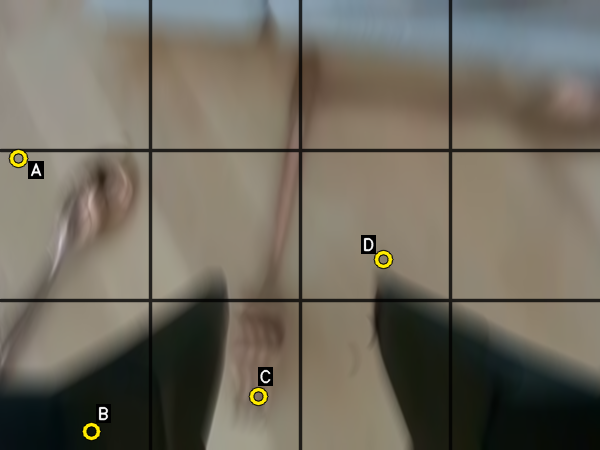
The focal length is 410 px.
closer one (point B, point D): point B
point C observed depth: 0.203m
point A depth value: 0.231m
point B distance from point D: 0.186m
